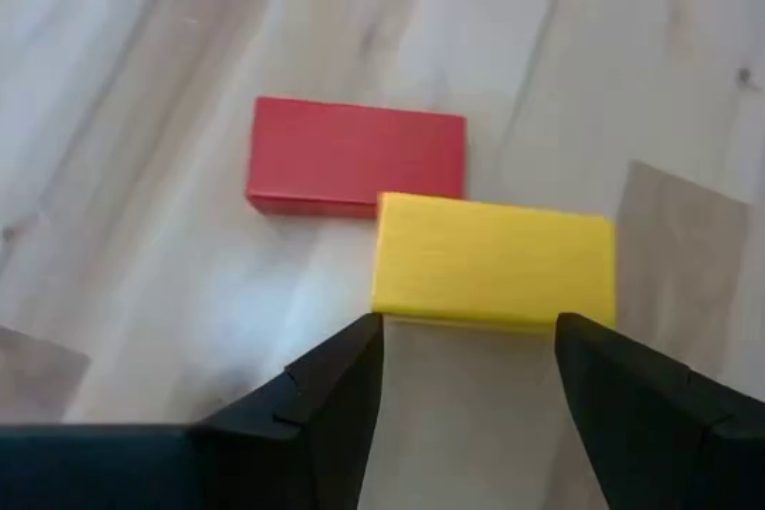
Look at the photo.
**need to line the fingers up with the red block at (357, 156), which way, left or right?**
left

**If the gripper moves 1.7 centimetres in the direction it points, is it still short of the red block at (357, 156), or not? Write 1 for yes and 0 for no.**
1

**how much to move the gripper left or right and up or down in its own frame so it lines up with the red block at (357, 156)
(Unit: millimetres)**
left: 29 and up: 39

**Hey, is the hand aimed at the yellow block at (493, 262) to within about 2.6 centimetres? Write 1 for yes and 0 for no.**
1

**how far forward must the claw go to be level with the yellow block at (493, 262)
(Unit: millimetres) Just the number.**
14

